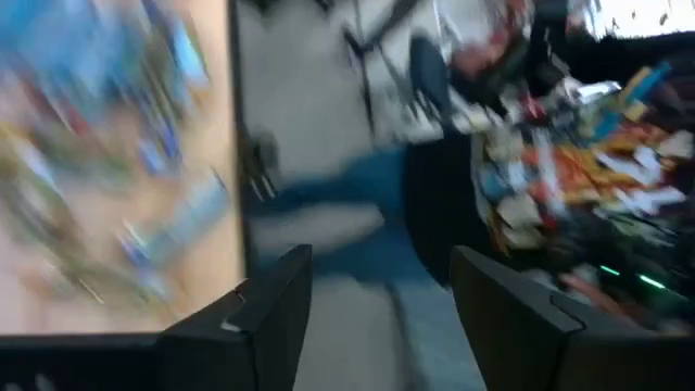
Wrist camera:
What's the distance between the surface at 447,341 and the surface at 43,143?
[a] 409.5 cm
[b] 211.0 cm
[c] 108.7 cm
[b] 211.0 cm
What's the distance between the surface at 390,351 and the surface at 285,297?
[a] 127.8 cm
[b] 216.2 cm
[b] 216.2 cm
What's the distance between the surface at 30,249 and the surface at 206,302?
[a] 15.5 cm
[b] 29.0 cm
[a] 15.5 cm
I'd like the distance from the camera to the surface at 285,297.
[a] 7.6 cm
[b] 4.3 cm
[a] 7.6 cm
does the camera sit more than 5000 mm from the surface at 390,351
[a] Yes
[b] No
[b] No
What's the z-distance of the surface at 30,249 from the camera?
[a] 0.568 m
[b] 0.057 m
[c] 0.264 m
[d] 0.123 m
[c] 0.264 m
